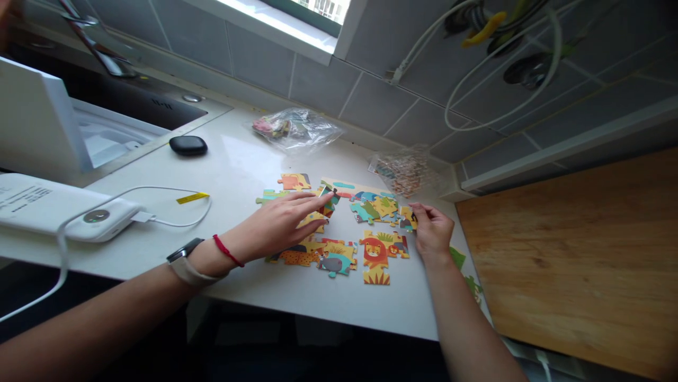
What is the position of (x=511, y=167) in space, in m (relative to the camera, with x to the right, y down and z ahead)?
(0.397, -0.056, 0.367)

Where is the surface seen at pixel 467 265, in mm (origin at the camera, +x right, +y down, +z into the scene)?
(304, 242, 375)

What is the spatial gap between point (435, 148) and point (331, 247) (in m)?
0.519

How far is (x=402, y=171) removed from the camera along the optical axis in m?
0.437

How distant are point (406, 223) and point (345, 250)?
0.138 m

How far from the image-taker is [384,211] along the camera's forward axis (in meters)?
0.391

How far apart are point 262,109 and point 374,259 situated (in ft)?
1.914

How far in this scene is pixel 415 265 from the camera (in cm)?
33.2

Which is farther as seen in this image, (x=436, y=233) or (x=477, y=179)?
(x=477, y=179)

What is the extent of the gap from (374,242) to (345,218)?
0.085 m

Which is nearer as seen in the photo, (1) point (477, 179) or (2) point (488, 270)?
(2) point (488, 270)

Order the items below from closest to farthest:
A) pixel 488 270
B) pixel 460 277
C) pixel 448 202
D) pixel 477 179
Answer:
1. pixel 460 277
2. pixel 488 270
3. pixel 477 179
4. pixel 448 202

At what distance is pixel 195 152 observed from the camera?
0.316 m

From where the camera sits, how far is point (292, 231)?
0.691ft

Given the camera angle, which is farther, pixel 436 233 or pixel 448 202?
pixel 448 202

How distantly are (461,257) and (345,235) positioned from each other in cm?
29.7

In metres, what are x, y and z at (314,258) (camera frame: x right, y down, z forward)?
(-0.034, 0.162, 0.276)

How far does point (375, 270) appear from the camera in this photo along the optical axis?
297 millimetres

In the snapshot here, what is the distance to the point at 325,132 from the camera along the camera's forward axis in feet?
1.271

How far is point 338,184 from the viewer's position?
39.7 cm

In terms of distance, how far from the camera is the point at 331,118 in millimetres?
464

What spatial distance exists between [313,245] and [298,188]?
15.2cm

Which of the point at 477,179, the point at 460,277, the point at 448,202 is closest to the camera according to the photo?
the point at 460,277
